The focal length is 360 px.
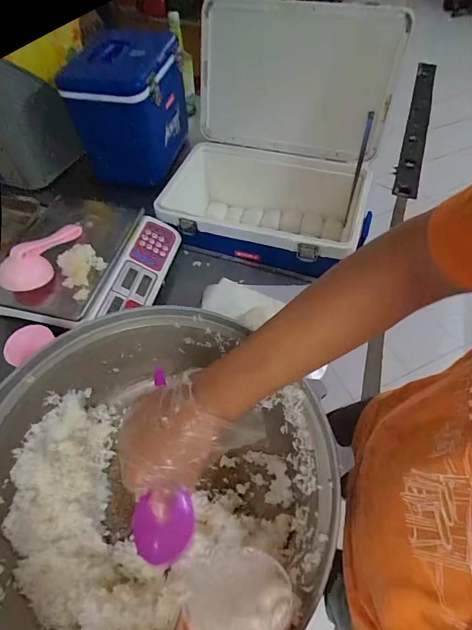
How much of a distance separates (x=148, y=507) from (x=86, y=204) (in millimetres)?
713

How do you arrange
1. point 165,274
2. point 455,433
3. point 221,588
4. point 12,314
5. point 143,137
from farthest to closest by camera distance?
1. point 143,137
2. point 165,274
3. point 12,314
4. point 221,588
5. point 455,433

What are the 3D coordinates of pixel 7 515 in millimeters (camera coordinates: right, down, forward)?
(-310, 273, 488)

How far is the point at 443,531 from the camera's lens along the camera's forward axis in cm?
28.6

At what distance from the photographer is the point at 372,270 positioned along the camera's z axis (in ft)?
1.10

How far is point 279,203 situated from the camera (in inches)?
41.32

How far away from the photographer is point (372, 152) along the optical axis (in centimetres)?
89.2

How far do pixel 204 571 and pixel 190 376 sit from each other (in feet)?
0.58

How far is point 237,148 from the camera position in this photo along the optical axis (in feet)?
3.28

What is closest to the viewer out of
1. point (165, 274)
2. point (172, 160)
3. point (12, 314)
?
point (12, 314)

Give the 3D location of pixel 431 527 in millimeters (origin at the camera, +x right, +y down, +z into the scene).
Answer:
(162, 175, 297)

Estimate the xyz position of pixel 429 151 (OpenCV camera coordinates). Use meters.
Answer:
(1.309, -1.108, 2.427)

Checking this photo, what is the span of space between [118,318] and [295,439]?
0.33 meters

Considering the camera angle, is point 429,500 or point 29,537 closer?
point 429,500

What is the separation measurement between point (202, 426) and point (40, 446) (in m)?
0.36

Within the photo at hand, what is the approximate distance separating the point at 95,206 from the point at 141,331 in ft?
1.37

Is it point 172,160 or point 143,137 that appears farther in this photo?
point 172,160

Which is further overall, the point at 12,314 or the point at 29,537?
the point at 12,314

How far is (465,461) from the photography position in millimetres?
265

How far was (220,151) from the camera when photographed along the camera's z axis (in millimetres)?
1009

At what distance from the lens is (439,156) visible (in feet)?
7.85

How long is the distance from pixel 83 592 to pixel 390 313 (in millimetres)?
522

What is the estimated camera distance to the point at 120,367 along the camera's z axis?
0.64 meters
